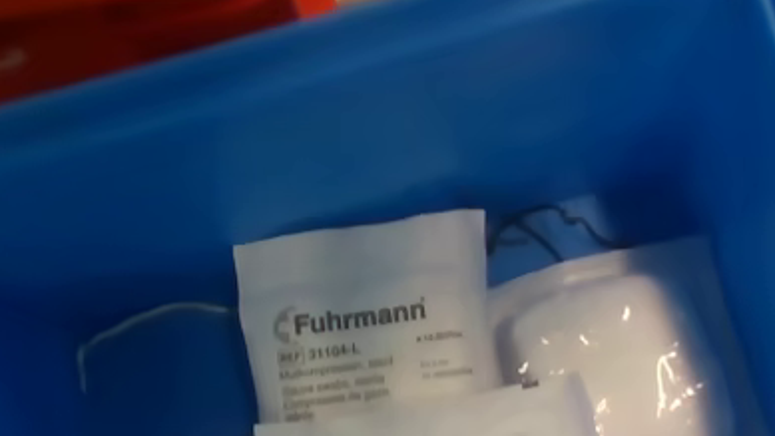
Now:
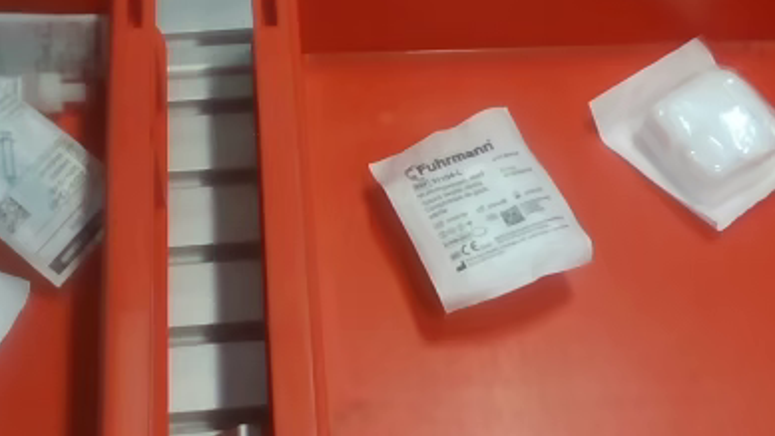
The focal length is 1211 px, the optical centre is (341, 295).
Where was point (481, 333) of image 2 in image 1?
out of view
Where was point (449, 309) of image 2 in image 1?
out of view
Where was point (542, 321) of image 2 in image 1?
out of view
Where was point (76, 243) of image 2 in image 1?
out of view
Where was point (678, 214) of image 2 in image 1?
out of view
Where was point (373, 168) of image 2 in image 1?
out of view
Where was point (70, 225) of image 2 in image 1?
out of view
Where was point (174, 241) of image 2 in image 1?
out of view
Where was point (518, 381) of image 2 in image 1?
out of view
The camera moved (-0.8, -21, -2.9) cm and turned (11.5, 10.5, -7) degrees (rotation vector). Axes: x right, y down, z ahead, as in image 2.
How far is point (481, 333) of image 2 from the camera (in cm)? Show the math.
Match in image 1: out of view, so can't triangulate
Depth by eye ≈ 52.1 cm
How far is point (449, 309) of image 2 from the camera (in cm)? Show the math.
Match in image 1: out of view, so can't triangulate
Depth by eye ≈ 50.3 cm
